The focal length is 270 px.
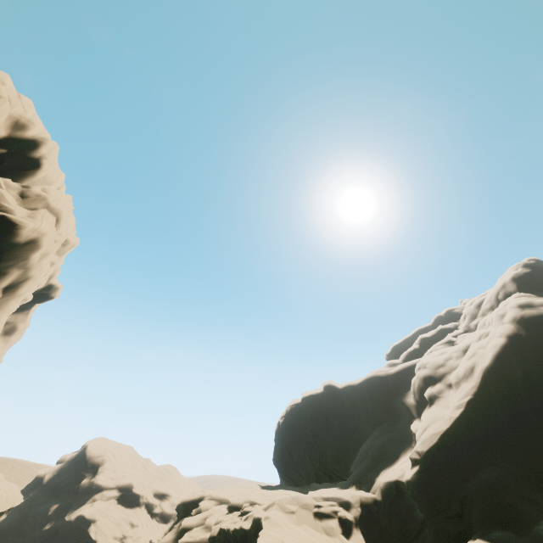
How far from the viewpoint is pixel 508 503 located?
14.7 metres

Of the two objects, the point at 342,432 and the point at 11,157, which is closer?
the point at 11,157

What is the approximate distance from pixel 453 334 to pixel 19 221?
4813 centimetres

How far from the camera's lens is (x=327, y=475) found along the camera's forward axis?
114ft

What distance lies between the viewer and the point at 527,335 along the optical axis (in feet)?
69.8

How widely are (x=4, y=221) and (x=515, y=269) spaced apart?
52463 mm

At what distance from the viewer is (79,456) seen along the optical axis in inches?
2987

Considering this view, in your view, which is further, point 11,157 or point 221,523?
point 11,157

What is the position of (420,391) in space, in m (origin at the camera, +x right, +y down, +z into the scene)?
(15.12, 12.19, 27.58)

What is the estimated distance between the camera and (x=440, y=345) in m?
34.0

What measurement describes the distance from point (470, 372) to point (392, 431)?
1102 centimetres

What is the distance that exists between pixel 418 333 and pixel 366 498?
35.4m

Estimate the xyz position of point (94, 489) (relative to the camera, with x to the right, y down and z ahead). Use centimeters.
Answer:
(-4272, 5276, 6556)

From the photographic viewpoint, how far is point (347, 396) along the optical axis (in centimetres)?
3812

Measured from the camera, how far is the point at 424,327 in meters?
49.4

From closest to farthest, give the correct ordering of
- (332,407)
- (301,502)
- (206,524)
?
(301,502) < (206,524) < (332,407)

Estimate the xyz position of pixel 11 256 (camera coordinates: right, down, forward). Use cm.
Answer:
(-2140, -122, 2234)

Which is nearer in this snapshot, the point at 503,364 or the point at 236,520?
the point at 236,520

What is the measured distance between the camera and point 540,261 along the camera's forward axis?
114 feet

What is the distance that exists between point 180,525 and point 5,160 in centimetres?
3626

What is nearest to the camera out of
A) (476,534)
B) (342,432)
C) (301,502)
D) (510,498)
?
(476,534)

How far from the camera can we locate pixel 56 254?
28078 millimetres

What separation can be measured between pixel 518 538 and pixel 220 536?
58.6 feet
